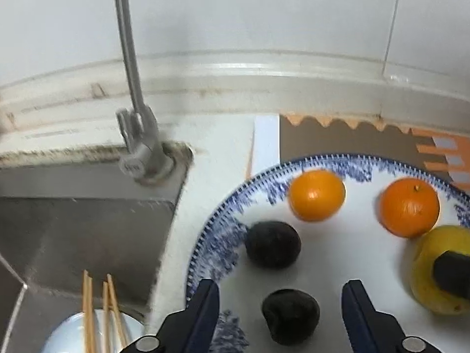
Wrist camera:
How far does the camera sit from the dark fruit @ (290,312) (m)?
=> Approx. 0.130 meters
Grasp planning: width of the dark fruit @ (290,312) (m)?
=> Approx. 0.025 meters
